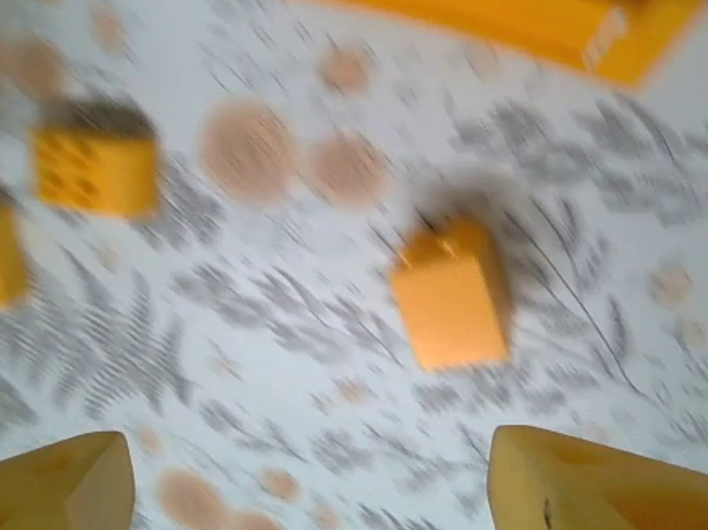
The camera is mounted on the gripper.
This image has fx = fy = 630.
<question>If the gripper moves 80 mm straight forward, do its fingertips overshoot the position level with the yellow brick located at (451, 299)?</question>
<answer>No.</answer>
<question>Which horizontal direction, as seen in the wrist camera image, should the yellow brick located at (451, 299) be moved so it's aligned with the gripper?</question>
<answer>Left.</answer>
